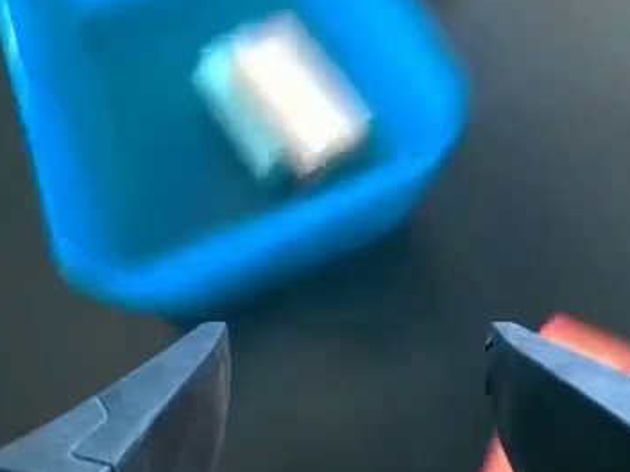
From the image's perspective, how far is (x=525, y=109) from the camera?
0.253 meters

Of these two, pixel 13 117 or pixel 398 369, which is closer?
pixel 398 369

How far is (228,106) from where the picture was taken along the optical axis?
0.237 m

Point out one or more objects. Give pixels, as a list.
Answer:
- red-and-white block (591, 342)

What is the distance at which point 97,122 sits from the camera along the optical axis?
0.259 meters

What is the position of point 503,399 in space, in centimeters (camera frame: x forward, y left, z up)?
(9.6, -3.1, -2.7)

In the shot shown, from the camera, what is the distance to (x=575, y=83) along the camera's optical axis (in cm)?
25.7

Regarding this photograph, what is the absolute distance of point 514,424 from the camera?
0.092 meters

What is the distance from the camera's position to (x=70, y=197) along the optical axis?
0.191 meters

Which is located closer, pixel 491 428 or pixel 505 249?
pixel 491 428

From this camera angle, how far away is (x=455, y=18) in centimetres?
27.2

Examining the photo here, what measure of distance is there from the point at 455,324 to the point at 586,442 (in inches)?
5.92

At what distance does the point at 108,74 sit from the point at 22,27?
0.062 metres

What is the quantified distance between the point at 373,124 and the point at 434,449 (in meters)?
0.132

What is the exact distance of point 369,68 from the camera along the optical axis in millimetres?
239

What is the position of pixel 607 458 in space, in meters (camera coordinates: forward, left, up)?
(0.069, -0.035, -0.027)

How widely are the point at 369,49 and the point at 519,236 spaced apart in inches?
3.78
